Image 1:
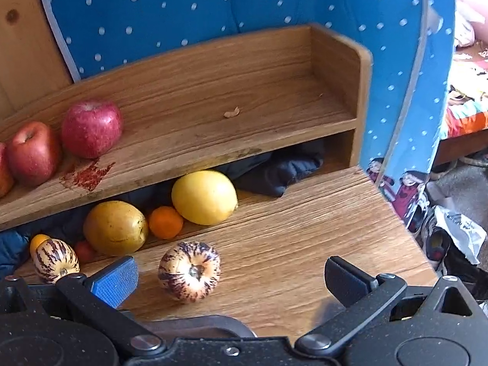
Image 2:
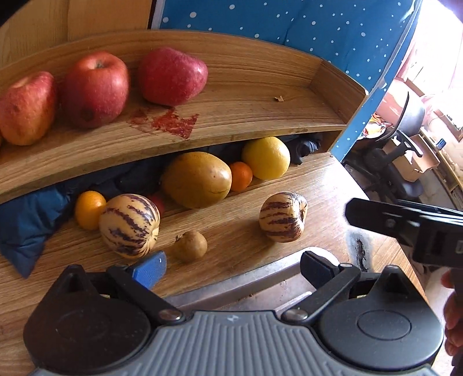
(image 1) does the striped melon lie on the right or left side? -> left
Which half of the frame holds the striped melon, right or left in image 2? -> left
